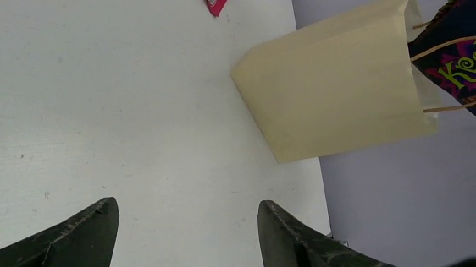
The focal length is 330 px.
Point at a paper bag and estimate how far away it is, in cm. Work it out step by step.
Location: (334, 86)
Edge pixels: (256, 121), (410, 64)
Span in the image = √((410 - 256)² + (121 - 64)²) = 164 px
Real span ≈ 25.9 cm
Distance from the camera = focal length · real span / span in the image = 330 · 25.9 / 164 = 52.1 cm
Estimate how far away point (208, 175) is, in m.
0.518
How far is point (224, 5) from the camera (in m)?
0.601
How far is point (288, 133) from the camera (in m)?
0.593
